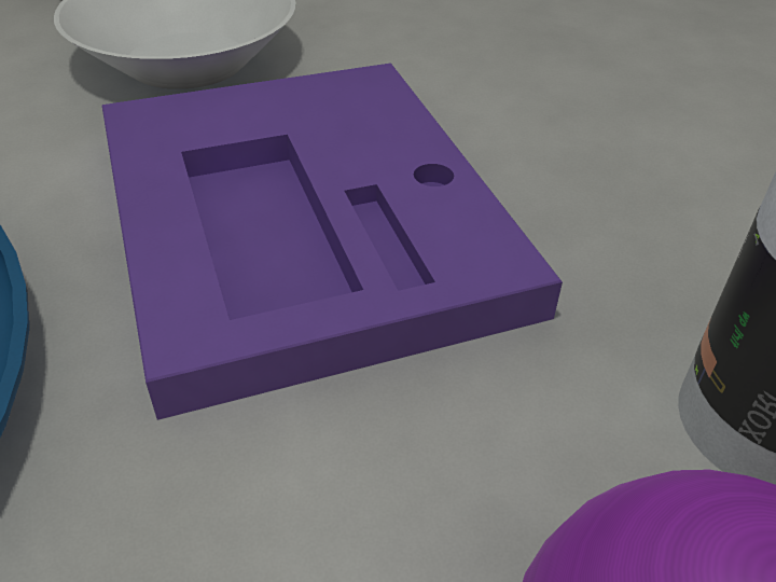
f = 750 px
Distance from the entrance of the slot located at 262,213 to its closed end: 1.1 cm
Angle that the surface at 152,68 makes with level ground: 46 degrees
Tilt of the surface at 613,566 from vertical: 53 degrees
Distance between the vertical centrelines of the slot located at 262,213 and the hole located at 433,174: 6.0 cm
